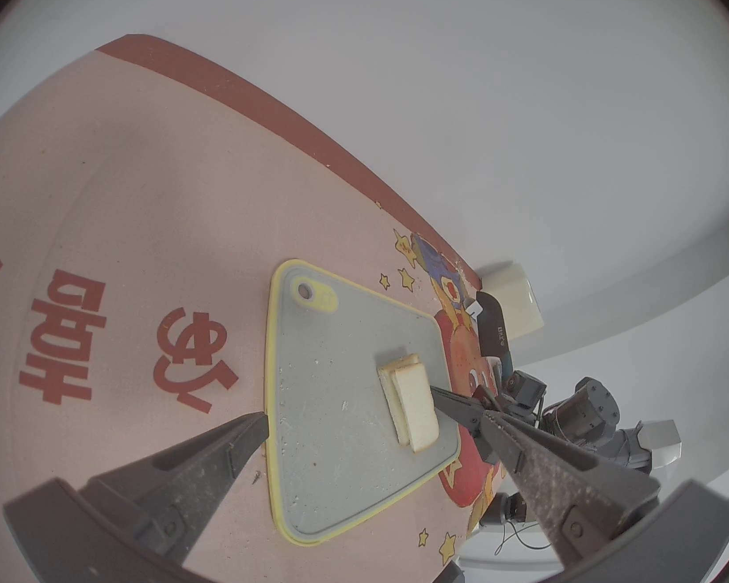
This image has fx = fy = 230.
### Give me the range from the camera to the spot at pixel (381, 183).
416mm.

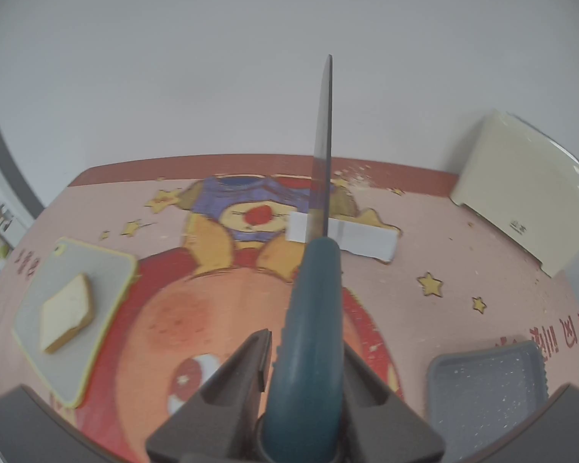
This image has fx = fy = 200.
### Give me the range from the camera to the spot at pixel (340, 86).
265mm.

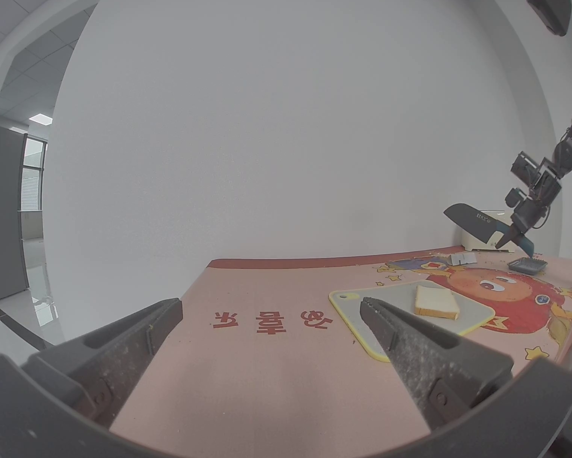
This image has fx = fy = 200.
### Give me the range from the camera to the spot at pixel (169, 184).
573mm.

